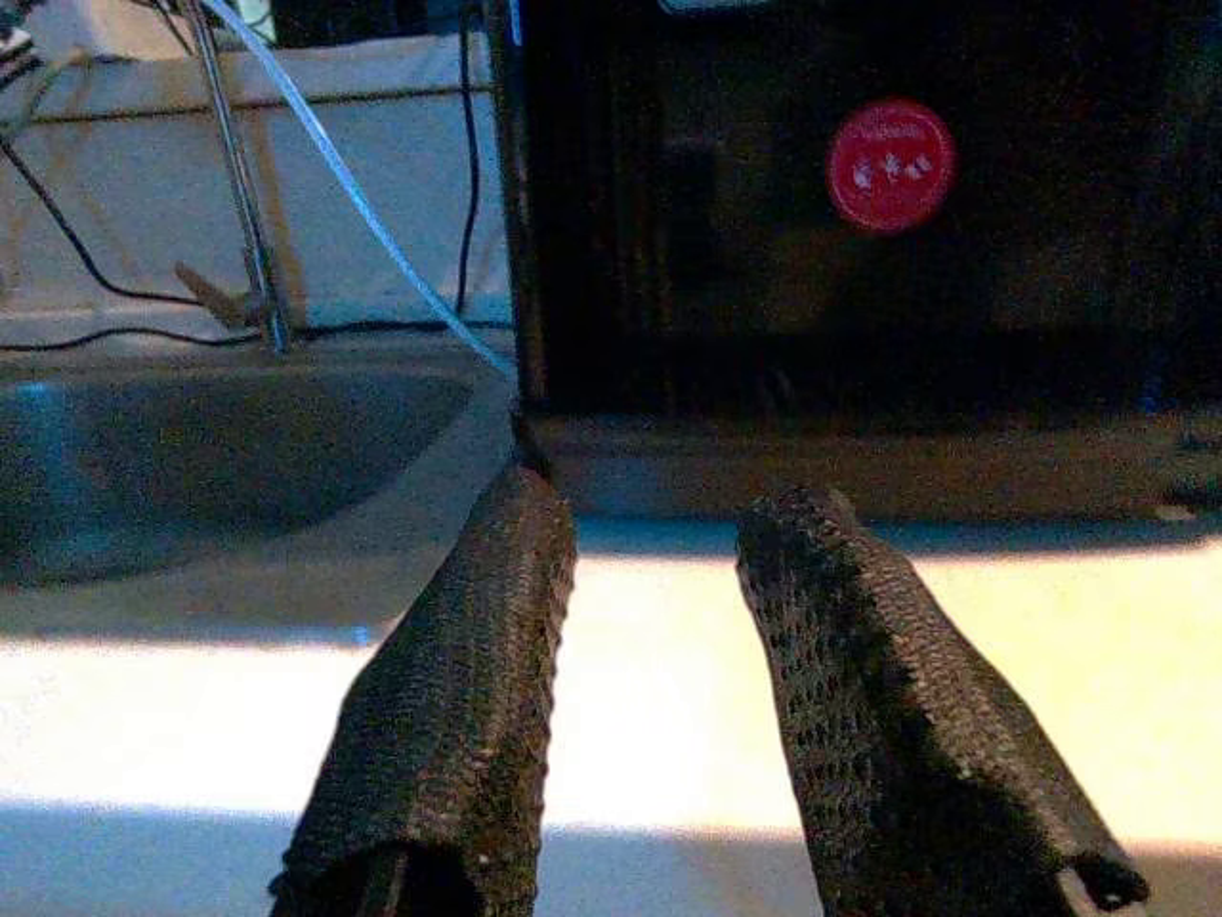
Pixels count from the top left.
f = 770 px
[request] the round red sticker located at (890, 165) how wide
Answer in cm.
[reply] Just about 5cm.
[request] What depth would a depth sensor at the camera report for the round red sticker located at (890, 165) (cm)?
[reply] Looks like 30cm.
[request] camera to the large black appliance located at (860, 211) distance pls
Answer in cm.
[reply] Roughly 31cm from the viewpoint.
